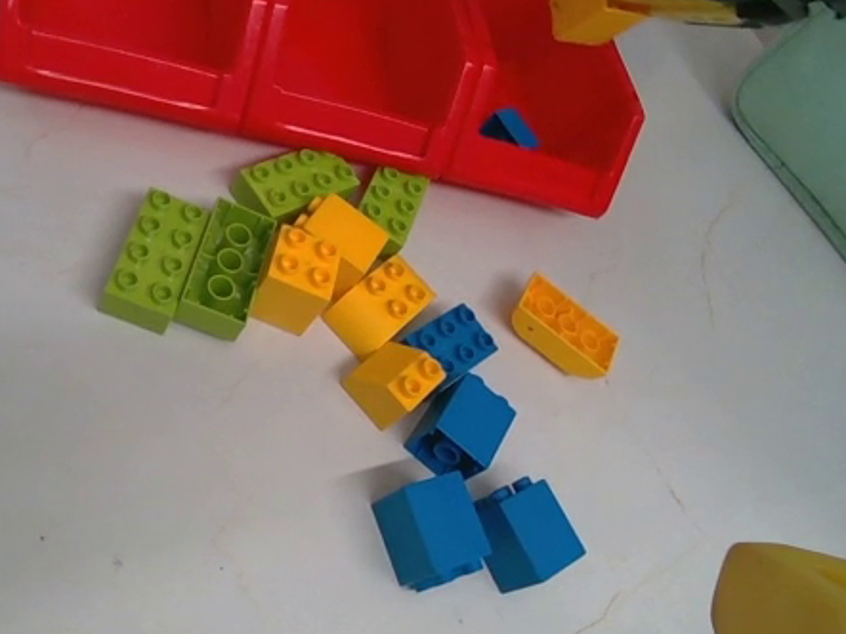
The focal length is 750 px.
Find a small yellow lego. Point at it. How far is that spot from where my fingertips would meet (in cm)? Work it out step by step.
Where the fingertips would meet: pixel (336, 585), depth ≈ 9.4 cm
Small yellow lego: pixel (554, 325), depth ≈ 42.1 cm
Forward = object depth - fingertip depth = 42.1 - 9.4 = 32.7 cm
Right of the fingertips ≈ 12.8 cm
Down from the fingertips ≈ -2.4 cm
Total distance = √(forward² + right² + down²) = √(32.7² + 12.8² + (-2.4)²) = 35.2 cm
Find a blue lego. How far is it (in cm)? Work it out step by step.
Location: (430, 528)
Opposite edges: (415, 484), (450, 579)
Apparent span = √((450 - 415)² + (579 - 484)²) = 101 px
Real span ≈ 4.1 cm
Distance = focal length · real span / apparent span = 750 · 4.1 / 101 = 30.4 cm
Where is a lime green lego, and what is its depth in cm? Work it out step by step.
Location: (142, 293)
Opposite edges: (124, 247), (187, 275)
Apparent span = √((187 - 124)² + (275 - 247)²) = 69 px
Real span ≈ 3.0 cm
Distance = focal length · real span / apparent span = 750 · 3.0 / 69 = 32.6 cm
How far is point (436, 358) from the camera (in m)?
0.374
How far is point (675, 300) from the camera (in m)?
0.506
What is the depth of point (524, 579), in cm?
33.6
